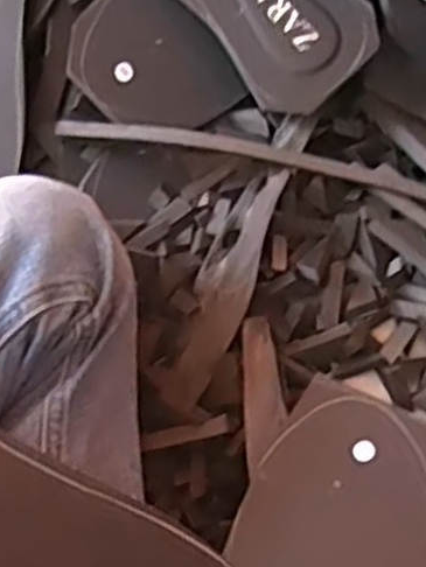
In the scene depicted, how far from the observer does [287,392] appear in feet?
1.620

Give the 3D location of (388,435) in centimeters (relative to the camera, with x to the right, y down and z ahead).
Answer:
(9.3, 8.3, 45.1)

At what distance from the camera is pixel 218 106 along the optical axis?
526 millimetres

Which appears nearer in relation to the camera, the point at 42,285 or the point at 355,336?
the point at 42,285

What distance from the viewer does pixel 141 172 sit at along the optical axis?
52.9cm

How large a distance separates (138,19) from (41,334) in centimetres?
22.1

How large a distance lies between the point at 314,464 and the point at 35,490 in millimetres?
227

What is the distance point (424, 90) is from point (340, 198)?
0.080 metres

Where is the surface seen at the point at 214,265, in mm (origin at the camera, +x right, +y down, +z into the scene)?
(0, -10, 510)

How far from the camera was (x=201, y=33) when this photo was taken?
515 mm

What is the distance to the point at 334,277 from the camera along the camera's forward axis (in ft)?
1.728

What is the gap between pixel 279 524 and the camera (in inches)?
17.16

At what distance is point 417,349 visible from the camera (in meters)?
0.528

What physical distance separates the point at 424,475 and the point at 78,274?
20.6cm

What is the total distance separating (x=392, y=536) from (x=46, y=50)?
0.358m

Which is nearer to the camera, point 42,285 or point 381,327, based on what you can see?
point 42,285

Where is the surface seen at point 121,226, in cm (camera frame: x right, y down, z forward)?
(-5.7, -3.5, 51.6)

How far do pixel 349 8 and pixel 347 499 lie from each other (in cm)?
27.8

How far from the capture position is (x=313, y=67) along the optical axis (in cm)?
50.4

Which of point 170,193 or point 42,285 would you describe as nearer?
point 42,285

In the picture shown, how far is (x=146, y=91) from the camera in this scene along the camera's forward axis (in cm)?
52.0
